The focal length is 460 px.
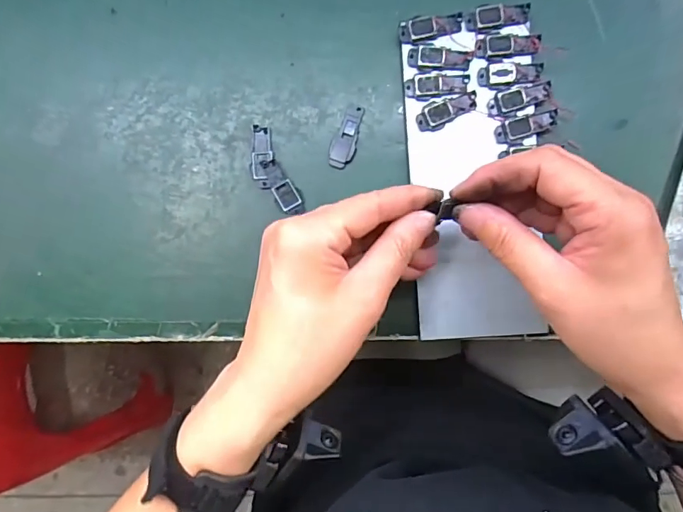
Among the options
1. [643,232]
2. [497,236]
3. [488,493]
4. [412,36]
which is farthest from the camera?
[412,36]

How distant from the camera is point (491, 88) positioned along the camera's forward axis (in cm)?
28.7

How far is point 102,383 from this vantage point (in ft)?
3.461

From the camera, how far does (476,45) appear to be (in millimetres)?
287

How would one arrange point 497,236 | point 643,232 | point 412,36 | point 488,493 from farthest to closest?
1. point 412,36
2. point 488,493
3. point 497,236
4. point 643,232

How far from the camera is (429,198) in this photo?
24.2 centimetres

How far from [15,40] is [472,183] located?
30.9 cm

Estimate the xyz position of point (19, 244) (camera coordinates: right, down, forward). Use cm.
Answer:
(-21.4, -0.8, 31.5)

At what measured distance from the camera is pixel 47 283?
0.313 metres

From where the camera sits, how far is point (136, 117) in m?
0.310

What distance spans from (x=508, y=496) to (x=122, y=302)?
0.262 metres

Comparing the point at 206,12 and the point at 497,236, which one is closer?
the point at 497,236

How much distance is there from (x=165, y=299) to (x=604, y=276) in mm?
256

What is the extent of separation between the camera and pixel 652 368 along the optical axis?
20.0 cm

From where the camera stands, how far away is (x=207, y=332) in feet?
1.018

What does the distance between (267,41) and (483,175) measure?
0.578ft

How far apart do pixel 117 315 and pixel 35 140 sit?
0.129 metres

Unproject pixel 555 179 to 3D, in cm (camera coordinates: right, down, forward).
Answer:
(9.4, -3.4, 20.0)

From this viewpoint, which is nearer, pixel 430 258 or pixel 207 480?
pixel 207 480

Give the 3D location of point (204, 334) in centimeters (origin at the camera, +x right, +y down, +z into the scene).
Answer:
(-9.1, 5.2, 31.0)

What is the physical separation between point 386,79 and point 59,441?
0.794 meters

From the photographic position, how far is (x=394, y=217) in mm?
235

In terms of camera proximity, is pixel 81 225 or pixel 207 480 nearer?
pixel 207 480
